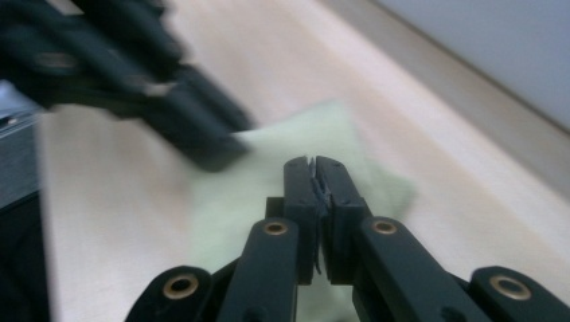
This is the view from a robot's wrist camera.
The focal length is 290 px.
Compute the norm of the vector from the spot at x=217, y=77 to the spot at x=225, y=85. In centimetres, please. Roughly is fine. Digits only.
1

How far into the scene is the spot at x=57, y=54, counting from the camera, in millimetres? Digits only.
85

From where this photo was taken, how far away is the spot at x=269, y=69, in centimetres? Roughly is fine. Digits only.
19

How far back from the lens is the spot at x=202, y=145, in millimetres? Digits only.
119

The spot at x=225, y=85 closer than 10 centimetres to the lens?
No.

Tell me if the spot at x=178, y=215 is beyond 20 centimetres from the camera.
No.

